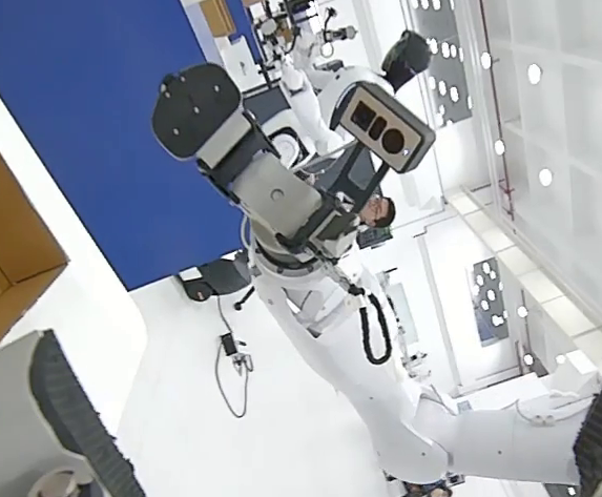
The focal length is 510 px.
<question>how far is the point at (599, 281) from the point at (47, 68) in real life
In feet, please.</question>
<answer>around 18.9 feet</answer>
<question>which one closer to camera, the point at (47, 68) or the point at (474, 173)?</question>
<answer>the point at (47, 68)</answer>
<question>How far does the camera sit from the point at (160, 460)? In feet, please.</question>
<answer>around 6.0 feet</answer>
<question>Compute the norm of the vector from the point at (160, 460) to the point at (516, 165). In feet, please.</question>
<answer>around 20.0 feet</answer>
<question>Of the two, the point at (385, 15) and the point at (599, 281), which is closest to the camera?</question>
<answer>the point at (599, 281)</answer>
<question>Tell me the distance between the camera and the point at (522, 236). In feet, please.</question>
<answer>around 20.7 feet</answer>
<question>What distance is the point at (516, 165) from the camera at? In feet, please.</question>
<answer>around 21.6 feet</answer>
